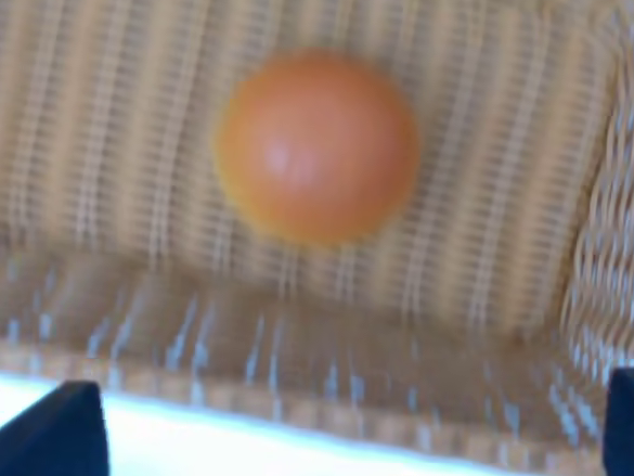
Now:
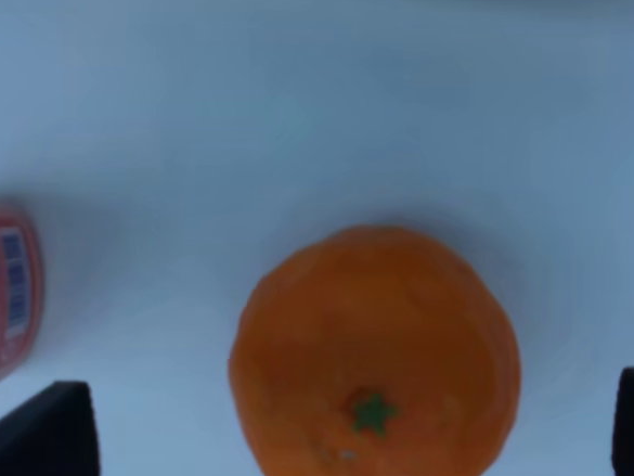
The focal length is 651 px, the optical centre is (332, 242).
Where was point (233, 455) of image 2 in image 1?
out of view
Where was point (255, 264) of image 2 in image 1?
out of view
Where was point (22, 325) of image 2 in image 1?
out of view
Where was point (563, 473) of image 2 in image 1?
out of view
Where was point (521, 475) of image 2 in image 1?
out of view
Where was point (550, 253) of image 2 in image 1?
out of view
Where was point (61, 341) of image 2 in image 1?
out of view
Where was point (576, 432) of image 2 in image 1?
out of view
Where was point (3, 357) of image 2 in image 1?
out of view
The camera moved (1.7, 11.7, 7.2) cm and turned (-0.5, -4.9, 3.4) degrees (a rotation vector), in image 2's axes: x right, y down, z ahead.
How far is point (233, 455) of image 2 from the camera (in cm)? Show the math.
In image 1: out of view, so can't triangulate
Depth by eye: about 20.0 cm
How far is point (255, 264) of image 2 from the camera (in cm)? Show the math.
In image 1: out of view, so can't triangulate
Depth by eye: about 19.5 cm
